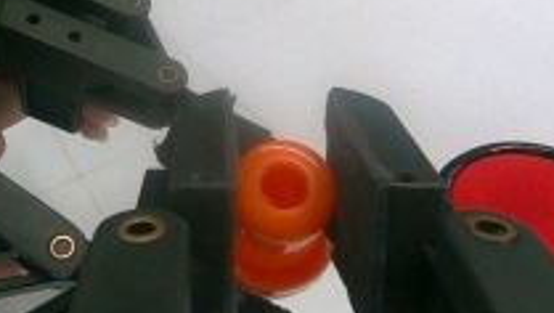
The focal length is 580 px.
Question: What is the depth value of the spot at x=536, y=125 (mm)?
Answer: I'd say 275 mm.

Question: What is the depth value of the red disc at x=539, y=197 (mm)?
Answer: I'd say 226 mm.

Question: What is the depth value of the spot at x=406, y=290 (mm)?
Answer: I'd say 76 mm.

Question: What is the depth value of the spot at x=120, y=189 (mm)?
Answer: I'd say 267 mm.

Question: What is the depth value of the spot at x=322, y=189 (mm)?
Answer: I'd say 88 mm.

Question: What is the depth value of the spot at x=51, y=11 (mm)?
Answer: I'd say 129 mm.

